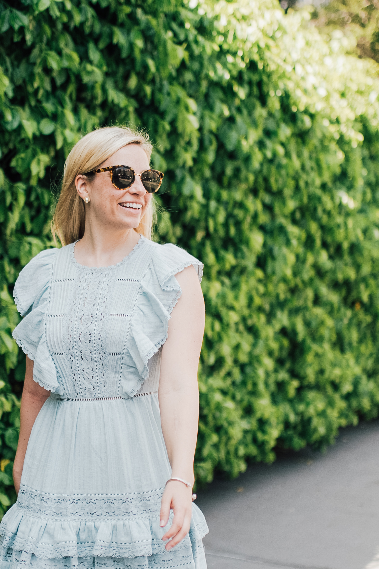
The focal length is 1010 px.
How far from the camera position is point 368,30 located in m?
14.5

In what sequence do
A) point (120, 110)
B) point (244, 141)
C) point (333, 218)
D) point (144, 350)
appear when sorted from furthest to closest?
point (333, 218) → point (244, 141) → point (120, 110) → point (144, 350)

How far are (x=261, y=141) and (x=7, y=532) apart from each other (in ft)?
14.1

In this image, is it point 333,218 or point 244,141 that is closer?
point 244,141

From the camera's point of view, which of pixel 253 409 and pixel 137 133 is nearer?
pixel 137 133

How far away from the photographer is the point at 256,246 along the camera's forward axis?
6.55 metres

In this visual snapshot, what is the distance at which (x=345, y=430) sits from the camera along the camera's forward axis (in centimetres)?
1037

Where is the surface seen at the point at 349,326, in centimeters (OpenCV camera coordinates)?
(137, 37, 887)

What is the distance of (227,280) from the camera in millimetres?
6464

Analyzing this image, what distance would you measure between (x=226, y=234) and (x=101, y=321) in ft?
12.6

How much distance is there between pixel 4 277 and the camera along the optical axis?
167 inches

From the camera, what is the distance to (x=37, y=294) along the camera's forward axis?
276cm

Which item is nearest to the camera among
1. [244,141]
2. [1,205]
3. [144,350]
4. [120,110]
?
[144,350]

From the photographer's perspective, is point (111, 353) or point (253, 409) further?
point (253, 409)

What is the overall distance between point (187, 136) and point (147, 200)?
2.73 meters

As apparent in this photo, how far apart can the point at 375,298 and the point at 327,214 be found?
74.0 inches

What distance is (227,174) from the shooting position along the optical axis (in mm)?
6161

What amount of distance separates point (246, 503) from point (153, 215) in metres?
4.45

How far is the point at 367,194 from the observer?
850 centimetres

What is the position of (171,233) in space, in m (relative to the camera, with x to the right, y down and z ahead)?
(-0.10, -0.29, 5.78)

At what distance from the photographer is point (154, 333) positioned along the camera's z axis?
8.62ft

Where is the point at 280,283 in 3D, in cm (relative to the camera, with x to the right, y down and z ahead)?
(64, 0, 722)

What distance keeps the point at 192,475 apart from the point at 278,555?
333 centimetres
